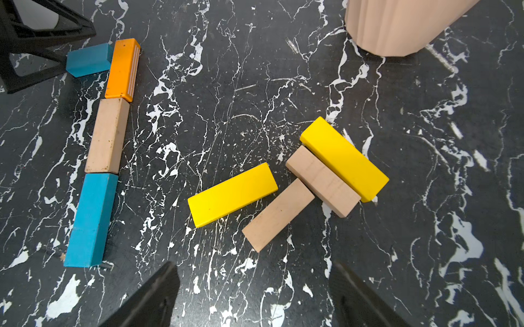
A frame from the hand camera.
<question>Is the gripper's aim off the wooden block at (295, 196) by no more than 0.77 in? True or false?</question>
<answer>false</answer>
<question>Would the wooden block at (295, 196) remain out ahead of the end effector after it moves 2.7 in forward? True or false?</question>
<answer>true</answer>
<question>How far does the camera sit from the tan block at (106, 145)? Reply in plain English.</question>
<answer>From the look of it, the tan block at (106, 145) is 8.4 in from the camera.</answer>
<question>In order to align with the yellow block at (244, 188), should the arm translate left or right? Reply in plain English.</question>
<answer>Relative to the gripper, the yellow block at (244, 188) is on the left.</answer>
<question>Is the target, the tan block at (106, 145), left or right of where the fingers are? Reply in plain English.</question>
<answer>The side of the gripper that the tan block at (106, 145) is on is the left.</answer>
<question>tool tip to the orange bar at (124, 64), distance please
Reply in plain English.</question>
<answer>Measured from the fingertips, the orange bar at (124, 64) is 11.4 in away.</answer>
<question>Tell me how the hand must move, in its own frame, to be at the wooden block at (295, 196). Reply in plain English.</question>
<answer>Measured from the fingertips in the tool frame, the wooden block at (295, 196) lies 1.6 in to the right, 0.8 in down and 3.5 in forward.</answer>
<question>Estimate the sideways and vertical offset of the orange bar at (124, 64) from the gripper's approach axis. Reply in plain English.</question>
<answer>Aligning the claw with the orange bar at (124, 64) in gripper coordinates takes 6.9 in to the left and 3.6 in up.</answer>
